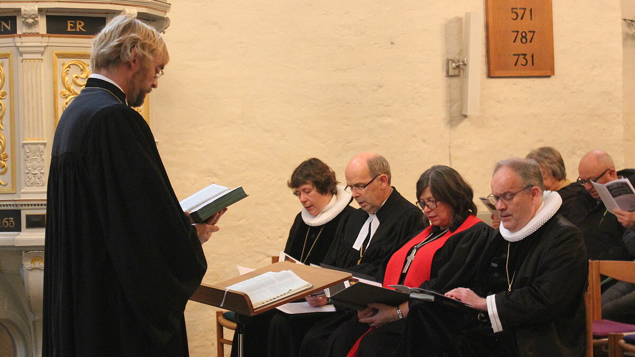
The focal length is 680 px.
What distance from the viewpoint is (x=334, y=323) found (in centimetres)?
419

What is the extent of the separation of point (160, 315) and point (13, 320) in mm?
2893

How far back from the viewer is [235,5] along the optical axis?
600 centimetres

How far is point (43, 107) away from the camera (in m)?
4.54

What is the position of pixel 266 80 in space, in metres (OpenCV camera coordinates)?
(-0.45, -0.88, 6.07)

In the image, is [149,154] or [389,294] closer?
[149,154]

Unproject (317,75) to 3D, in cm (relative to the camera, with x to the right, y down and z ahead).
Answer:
(0, -94, 618)

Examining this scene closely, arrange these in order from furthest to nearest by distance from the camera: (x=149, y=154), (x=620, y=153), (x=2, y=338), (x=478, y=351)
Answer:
1. (x=620, y=153)
2. (x=2, y=338)
3. (x=478, y=351)
4. (x=149, y=154)

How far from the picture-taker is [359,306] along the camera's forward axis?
3.55 m

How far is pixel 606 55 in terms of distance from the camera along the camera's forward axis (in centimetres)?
677

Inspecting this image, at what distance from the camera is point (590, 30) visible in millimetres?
6719

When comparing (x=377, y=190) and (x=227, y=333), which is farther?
(x=227, y=333)

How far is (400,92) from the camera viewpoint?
251 inches

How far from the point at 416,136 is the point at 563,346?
354 cm

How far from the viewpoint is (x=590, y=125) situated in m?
6.76

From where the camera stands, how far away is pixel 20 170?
14.8ft

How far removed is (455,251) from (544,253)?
24.3 inches

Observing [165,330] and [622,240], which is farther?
[622,240]

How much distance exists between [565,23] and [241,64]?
127 inches

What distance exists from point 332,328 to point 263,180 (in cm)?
219

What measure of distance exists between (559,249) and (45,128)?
3.35m

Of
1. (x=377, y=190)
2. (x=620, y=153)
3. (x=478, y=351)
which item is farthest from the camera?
(x=620, y=153)

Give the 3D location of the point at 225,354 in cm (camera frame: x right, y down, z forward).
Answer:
(-84, 161, 618)
